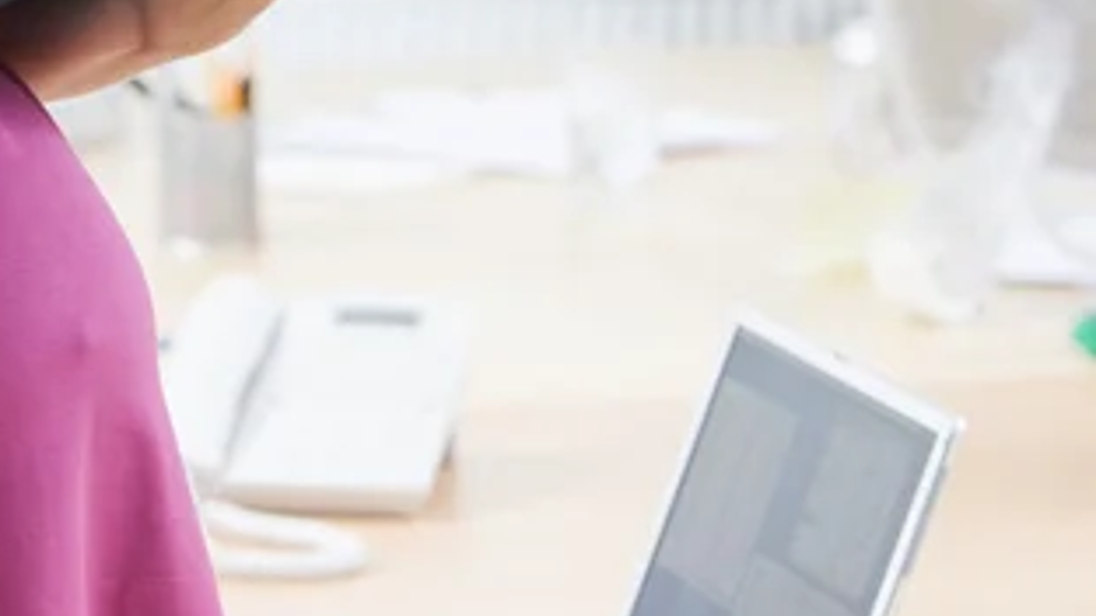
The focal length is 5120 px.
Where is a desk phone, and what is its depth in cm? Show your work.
Pixel: (316, 397)
Edge pixels: (166, 386), (456, 411)
Size in pixels = sqrt((456 - 166)**2 + (411 - 386)**2) = 291 px
Real size ~ 16.5 cm
Depth = focal length * real size / size in pixels = 5120 * 16.5 / 291 = 290.3 cm
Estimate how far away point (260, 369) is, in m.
2.961
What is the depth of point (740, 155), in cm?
369.1
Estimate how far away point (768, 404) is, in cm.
237.4
